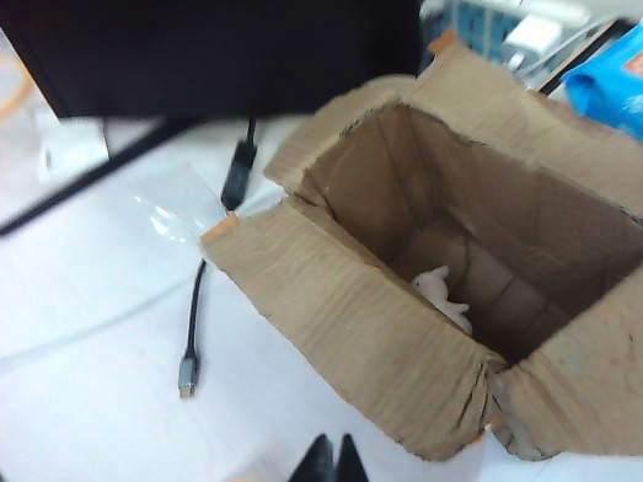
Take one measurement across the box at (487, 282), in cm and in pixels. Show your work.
Actual size ≈ 20.4 cm
Opposite edges: (371, 419), (616, 131)
Size in pixels = √((616 − 371)² + (419 − 131)²) = 378 px
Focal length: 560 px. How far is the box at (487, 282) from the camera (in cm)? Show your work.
Depth = focal length × actual size ÷ size in pixels = 560 × 20.4 ÷ 378 = 30.2 cm
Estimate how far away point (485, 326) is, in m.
0.406
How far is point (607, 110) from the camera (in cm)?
36.0
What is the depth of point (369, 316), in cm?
28.8
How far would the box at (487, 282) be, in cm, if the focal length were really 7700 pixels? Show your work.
Depth = focal length × actual size ÷ size in pixels = 7700 × 20.4 ÷ 378 = 415.6 cm
